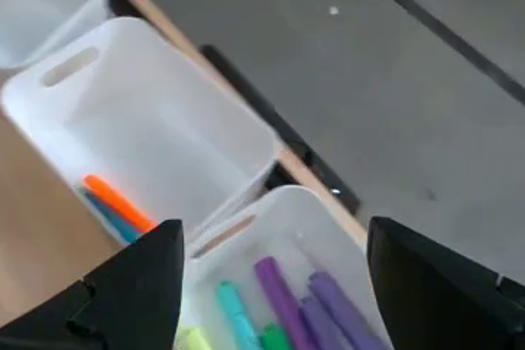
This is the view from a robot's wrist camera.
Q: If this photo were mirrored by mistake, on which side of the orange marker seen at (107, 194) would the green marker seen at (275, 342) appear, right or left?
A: left
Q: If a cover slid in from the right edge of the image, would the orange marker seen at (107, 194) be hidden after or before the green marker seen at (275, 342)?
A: after
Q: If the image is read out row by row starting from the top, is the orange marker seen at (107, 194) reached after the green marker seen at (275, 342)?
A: no
